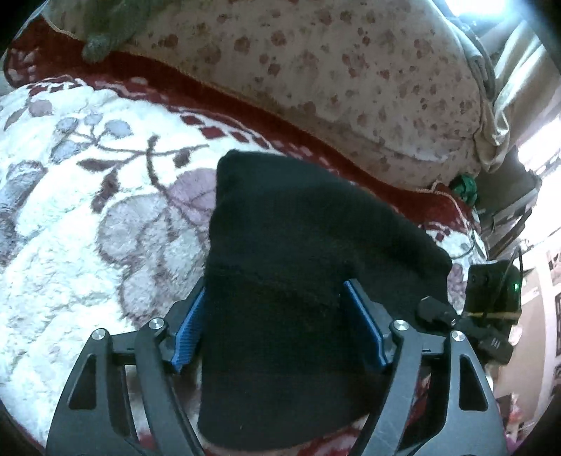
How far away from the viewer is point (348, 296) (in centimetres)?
10.1

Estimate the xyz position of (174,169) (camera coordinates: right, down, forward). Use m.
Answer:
(-0.079, -0.046, 0.147)

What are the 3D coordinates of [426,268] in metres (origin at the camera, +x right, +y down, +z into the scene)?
(0.138, 0.036, 0.164)

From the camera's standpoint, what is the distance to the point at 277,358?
3.14 inches

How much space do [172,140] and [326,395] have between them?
0.695ft

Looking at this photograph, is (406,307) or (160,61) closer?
(406,307)

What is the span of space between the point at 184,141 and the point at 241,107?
155 mm

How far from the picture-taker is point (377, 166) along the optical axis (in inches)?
17.35

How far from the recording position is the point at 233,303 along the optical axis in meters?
0.085

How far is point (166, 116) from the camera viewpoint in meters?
0.177

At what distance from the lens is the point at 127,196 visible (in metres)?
0.114

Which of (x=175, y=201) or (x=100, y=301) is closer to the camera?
(x=100, y=301)

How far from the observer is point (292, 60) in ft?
0.893

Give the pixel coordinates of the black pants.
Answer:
(298,246)

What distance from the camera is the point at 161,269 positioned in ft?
0.351

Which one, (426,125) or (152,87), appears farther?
(426,125)

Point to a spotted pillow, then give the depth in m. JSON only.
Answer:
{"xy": [350, 77], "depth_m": 0.315}

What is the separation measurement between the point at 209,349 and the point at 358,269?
0.094m

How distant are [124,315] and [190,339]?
45 mm
